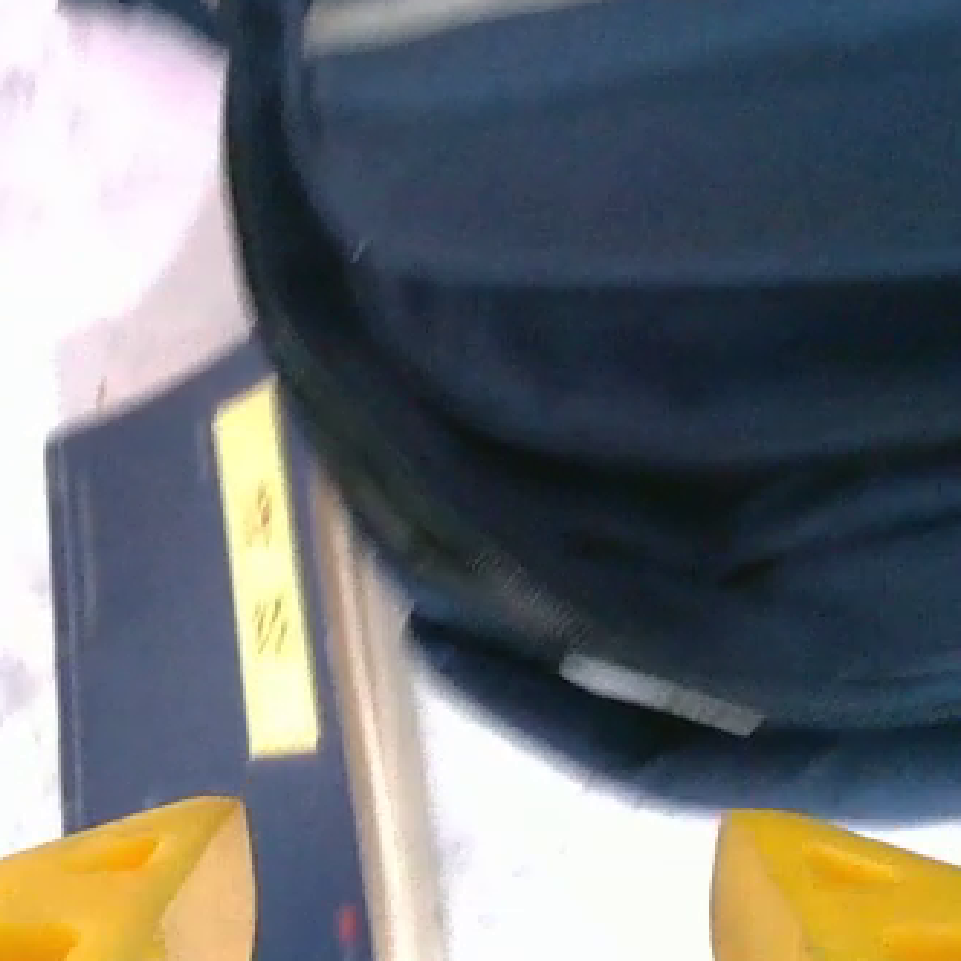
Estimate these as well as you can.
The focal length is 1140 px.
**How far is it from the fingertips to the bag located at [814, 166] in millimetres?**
118 millimeters

